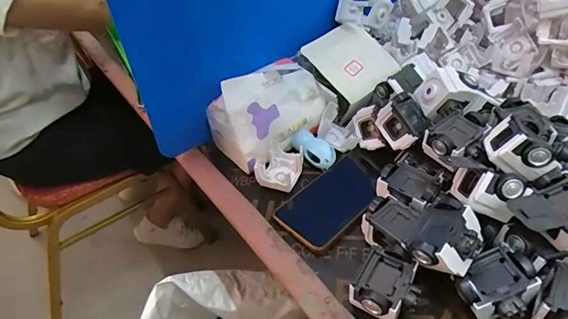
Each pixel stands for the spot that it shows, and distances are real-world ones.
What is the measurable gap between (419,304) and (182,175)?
86.2cm

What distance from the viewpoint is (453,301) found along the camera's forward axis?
35.2cm

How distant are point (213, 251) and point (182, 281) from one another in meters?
0.693

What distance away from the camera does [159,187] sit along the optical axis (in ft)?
3.561

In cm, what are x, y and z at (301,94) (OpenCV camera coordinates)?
(2.4, -8.8, 51.2)

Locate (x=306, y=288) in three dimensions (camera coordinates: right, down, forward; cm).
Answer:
(2.1, 12.4, 36.6)

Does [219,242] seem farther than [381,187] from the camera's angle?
Yes

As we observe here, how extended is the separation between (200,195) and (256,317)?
2.287 ft

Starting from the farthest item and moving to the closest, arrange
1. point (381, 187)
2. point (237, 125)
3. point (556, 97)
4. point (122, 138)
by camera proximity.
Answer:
1. point (122, 138)
2. point (556, 97)
3. point (237, 125)
4. point (381, 187)

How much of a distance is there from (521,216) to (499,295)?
0.068m

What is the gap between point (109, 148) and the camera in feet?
3.593

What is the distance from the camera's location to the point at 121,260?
4.924ft

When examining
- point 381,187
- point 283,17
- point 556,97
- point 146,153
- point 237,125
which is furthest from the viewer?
point 146,153

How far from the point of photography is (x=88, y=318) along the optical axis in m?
1.159

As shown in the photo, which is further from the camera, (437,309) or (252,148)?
(252,148)

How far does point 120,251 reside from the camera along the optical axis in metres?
1.483

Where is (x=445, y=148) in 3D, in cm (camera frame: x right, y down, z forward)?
(16.8, -1.2, 39.5)

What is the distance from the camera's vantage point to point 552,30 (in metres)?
0.530

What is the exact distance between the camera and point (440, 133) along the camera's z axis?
0.406m

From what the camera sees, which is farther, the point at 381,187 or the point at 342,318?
the point at 381,187

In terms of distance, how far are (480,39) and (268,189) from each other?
16.55 inches

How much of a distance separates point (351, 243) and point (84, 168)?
931 millimetres

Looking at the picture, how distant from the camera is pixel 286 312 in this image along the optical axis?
599 millimetres
